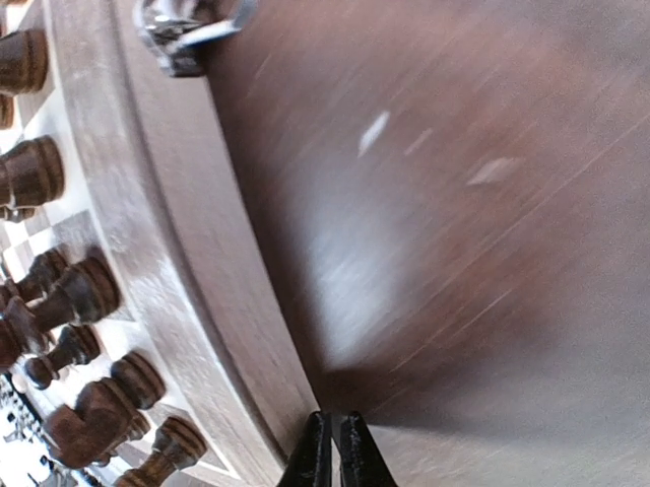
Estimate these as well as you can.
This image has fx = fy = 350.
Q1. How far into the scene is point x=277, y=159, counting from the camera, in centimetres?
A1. 7.2

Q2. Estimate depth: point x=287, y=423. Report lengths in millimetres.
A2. 83

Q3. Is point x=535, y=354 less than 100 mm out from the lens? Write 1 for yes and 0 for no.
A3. 1

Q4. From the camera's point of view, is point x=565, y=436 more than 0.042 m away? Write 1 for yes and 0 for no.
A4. 1

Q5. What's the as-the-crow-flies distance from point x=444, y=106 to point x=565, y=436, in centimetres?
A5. 9.4

